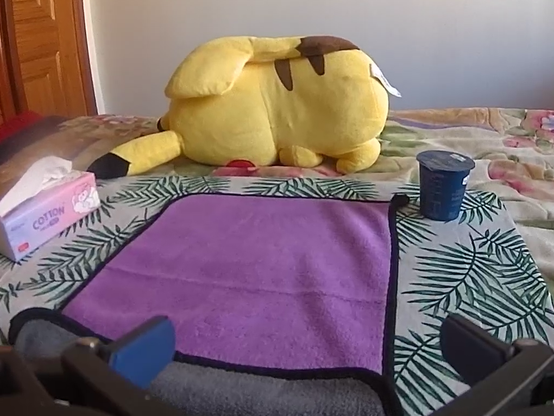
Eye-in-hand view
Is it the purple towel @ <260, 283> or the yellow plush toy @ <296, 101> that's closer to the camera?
the purple towel

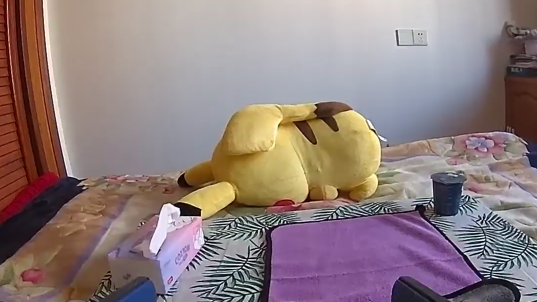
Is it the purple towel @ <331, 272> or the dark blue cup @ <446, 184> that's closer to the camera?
the purple towel

